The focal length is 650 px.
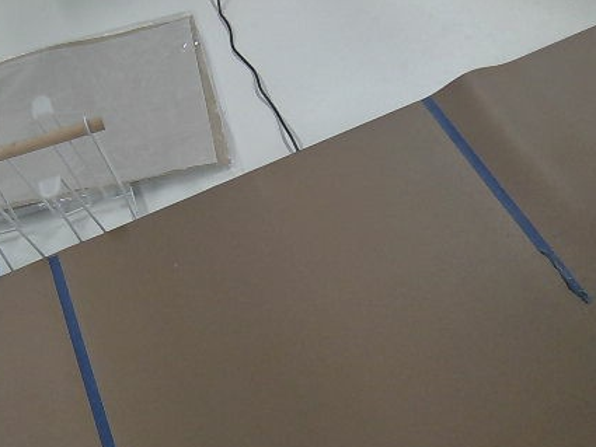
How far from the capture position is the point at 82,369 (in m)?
0.55

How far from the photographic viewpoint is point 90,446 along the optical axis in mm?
512

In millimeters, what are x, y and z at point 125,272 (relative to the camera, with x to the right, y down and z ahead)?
(-161, 46, 598)

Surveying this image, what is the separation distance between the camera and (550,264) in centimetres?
57.0

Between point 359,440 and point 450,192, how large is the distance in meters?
0.25

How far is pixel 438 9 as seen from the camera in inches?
35.37

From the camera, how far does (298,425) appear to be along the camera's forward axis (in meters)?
0.51

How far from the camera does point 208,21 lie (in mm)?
916

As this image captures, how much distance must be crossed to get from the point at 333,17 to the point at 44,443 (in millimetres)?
654

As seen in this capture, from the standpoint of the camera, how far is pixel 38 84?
86.9cm

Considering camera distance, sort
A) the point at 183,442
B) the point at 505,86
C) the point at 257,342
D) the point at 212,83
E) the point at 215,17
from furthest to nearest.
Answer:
the point at 215,17, the point at 212,83, the point at 505,86, the point at 257,342, the point at 183,442

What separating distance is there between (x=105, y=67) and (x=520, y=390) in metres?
0.66

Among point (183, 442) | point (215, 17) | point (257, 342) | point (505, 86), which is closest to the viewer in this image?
point (183, 442)

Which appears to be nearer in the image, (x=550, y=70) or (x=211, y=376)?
(x=211, y=376)

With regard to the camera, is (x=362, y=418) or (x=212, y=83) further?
(x=212, y=83)

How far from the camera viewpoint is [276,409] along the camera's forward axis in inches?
20.38

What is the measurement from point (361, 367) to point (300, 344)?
54mm

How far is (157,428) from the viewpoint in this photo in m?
0.52

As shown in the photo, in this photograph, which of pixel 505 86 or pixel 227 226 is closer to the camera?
pixel 227 226

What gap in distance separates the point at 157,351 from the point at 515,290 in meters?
0.31

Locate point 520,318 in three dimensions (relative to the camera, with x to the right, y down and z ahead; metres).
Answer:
(0.182, 0.079, 0.545)

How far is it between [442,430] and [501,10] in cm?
60.2

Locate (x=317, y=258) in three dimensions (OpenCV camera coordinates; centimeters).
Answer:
(1.8, 3.2, 59.0)
